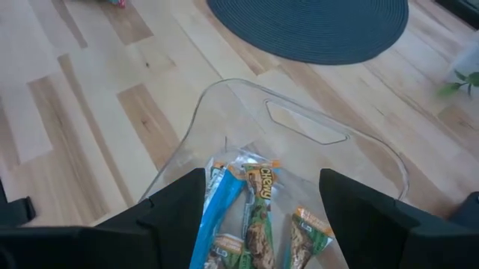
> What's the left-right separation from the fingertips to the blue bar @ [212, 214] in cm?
3.7 centimeters to the left, more or less.
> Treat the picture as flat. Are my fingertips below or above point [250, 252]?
The fingertips appear above point [250, 252] in the picture.
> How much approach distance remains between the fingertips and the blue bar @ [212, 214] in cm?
9.3 centimeters.
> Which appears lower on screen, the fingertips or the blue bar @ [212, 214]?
The blue bar @ [212, 214] is lower in the photo.
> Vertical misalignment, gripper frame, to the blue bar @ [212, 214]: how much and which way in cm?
9.4 centimeters down in the tool frame.
